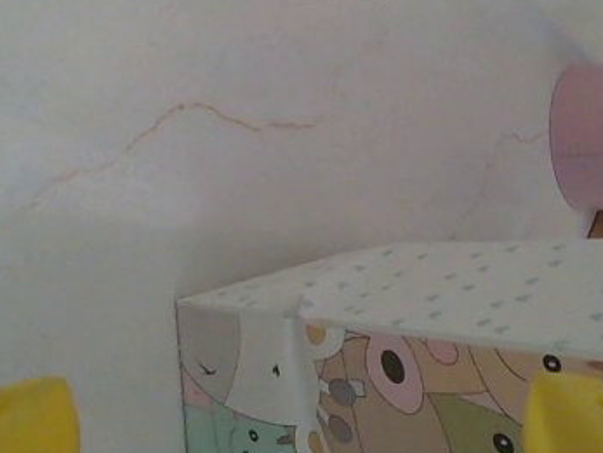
### Work out which of the spot at pixel (x=602, y=196) and the spot at pixel (x=202, y=151) is closer to the camera.
Weighing the spot at pixel (x=602, y=196) against the spot at pixel (x=202, y=151) for camera distance, the nearer is the spot at pixel (x=202, y=151).

### From where this photo was taken, how far away is the spot at pixel (x=480, y=384)?
The spot at pixel (x=480, y=384) is at a depth of 16.6 cm.

### What's the depth of the spot at pixel (x=577, y=120) in this frame?
In camera coordinates, the spot at pixel (x=577, y=120) has a depth of 44.6 cm.

